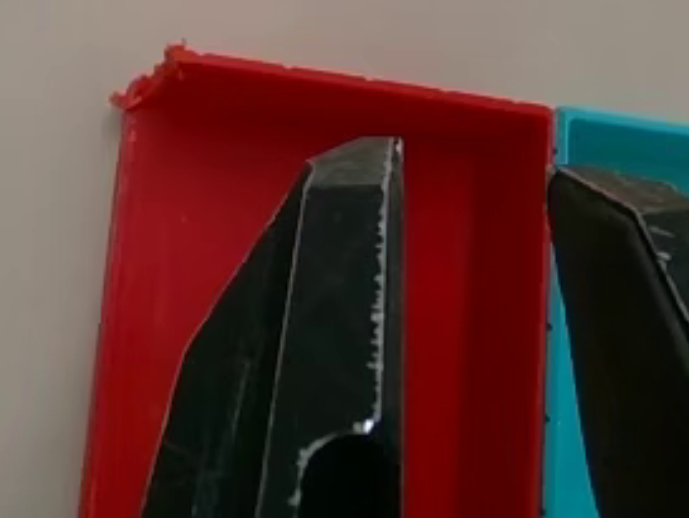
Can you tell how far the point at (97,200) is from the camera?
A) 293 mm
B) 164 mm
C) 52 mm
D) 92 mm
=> B)
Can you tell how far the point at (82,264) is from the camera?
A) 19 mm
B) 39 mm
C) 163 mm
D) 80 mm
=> C)
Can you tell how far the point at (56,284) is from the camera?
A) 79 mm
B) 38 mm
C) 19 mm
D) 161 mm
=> D)
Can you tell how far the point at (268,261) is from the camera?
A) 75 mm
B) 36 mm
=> A)
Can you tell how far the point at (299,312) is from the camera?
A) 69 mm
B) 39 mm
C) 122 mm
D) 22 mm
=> A)
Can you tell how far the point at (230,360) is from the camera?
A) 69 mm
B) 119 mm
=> A)
